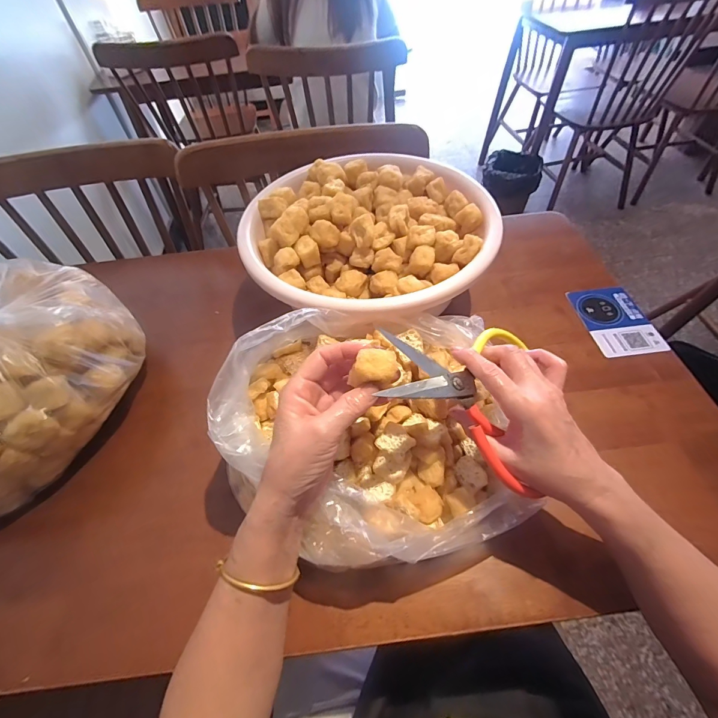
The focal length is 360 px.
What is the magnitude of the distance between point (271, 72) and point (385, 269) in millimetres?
997

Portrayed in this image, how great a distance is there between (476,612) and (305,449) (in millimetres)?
228

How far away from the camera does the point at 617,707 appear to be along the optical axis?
812mm

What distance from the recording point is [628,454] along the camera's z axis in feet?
1.325

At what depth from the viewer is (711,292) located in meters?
1.212

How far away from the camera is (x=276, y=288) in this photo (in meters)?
0.403

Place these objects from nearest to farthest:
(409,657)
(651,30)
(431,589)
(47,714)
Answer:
(431,589), (409,657), (47,714), (651,30)

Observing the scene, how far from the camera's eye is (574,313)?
528 millimetres

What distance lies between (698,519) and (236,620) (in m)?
0.447

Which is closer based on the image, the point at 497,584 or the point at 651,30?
the point at 497,584

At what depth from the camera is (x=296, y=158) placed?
67.6 cm

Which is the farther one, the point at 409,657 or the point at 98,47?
the point at 98,47

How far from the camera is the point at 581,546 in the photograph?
0.339 m

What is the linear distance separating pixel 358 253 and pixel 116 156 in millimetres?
533

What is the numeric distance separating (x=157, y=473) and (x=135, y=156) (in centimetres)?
58.5

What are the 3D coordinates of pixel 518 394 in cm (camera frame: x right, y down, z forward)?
(12.9, 2.8, 28.7)

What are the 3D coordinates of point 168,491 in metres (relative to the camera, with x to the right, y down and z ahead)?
(-0.216, 0.150, 0.404)

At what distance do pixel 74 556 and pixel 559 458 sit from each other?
0.469 meters

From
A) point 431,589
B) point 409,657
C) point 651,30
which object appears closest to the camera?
point 431,589

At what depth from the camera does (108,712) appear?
24.23 inches

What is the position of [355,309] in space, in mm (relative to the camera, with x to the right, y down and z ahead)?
(-4, -54, 386)

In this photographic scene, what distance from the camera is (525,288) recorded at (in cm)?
56.5
